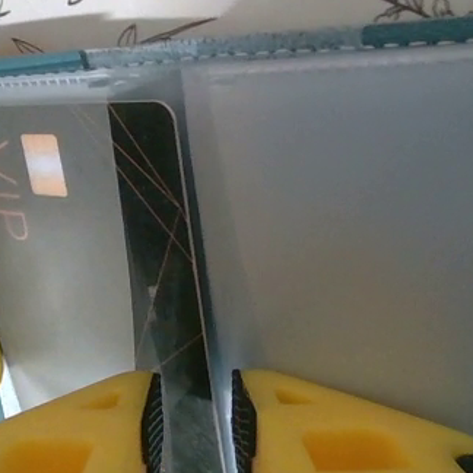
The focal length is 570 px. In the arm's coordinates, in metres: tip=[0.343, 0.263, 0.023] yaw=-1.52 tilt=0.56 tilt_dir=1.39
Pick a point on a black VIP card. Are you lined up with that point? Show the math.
Black VIP card: at (152, 222)
Where the gripper would land: (208, 385)
Gap right in the image ≈ -0.010 m
Gap up in the image ≈ 0.028 m
Image right, in the arm's axes = (cos(yaw), sin(yaw)) = (cos(-1.52), sin(-1.52)) = (0.051, -0.999)
Image up, in the arm's axes = (-sin(yaw), cos(yaw)) = (0.999, 0.051)
Move = gap right × image right + gap up × image up = -0.010 × (0.051, -0.999) + 0.028 × (0.999, 0.051) = (0.027, 0.011) m
New position = tip + move = (0.343, 0.263) + (0.027, 0.011) = (0.370, 0.274) m
Length of the move = √(0.027² + 0.011²) = 0.029 m
Lined up (within 0.02 m)? 0.029 ≥ 0.02, so no
